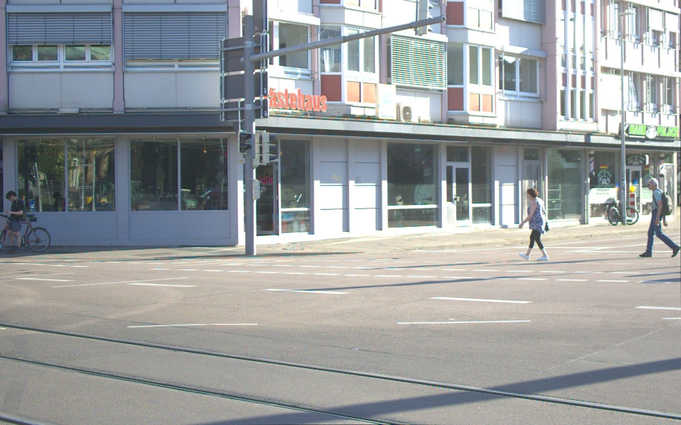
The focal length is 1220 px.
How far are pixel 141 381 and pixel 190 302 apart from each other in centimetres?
663

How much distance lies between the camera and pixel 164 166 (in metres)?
40.0

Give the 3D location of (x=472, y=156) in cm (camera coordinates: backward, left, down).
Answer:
(-4822, -532, -203)

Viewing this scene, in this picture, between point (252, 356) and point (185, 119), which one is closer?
point (252, 356)

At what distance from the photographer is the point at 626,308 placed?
15.3 m

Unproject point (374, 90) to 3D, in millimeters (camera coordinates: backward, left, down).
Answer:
(-38640, -1164, -3738)

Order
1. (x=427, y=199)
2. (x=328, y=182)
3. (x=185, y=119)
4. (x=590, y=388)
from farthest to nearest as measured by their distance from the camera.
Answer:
1. (x=427, y=199)
2. (x=328, y=182)
3. (x=185, y=119)
4. (x=590, y=388)

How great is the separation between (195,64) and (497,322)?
22195 mm

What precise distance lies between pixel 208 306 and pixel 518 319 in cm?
427

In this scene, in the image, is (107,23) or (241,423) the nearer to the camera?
(241,423)

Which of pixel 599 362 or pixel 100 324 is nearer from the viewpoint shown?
pixel 599 362

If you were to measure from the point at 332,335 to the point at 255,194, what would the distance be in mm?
22546

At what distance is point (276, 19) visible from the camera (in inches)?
1245

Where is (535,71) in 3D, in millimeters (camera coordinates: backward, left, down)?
(-48203, -7816, -5391)

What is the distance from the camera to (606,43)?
49756 mm

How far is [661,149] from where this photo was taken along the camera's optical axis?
173 ft

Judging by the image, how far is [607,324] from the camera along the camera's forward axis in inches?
534

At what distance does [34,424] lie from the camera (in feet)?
27.3

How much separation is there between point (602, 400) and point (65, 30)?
2775 cm

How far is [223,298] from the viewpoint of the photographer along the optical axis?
57.3ft

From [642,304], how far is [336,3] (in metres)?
23.8

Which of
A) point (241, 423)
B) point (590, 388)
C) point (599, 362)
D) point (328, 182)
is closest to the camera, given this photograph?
point (241, 423)

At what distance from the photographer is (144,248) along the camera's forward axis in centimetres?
3406
